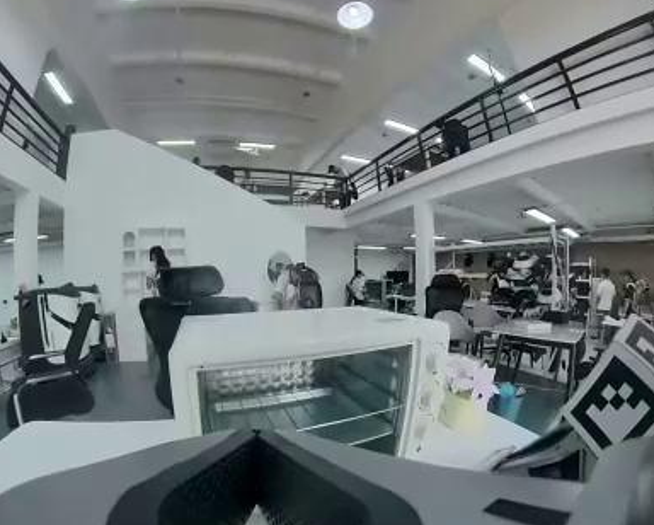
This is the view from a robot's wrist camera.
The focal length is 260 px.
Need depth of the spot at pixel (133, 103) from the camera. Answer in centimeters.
530.0 centimeters

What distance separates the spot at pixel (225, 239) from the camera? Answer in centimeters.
397.3 centimeters

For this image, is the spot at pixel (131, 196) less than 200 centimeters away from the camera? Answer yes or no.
No

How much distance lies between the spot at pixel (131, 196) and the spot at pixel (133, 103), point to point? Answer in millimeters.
4534 millimeters

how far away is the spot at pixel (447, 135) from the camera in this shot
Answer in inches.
187.4 inches

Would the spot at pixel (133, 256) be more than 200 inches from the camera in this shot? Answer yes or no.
No

